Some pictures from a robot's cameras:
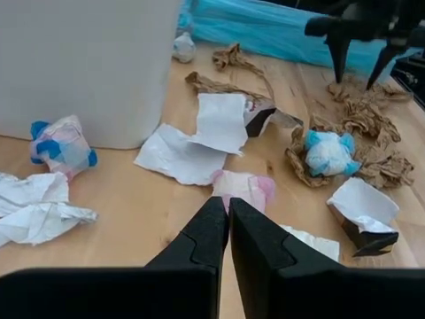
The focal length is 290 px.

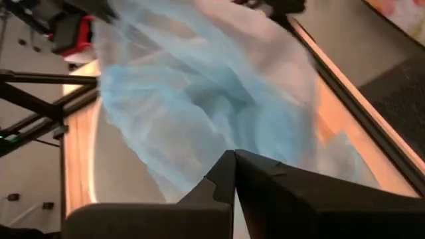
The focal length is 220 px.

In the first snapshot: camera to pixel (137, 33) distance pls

8.1in

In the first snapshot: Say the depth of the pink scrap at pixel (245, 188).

9.3in

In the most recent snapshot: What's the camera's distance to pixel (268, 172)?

2.8in

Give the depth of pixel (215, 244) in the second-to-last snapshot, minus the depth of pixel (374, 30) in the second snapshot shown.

-50.3in

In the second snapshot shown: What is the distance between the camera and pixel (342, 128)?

17.4in

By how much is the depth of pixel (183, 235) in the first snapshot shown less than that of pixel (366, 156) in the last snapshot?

13.2in

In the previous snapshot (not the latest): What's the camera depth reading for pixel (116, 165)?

10.3in

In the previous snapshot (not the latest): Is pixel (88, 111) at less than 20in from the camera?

yep

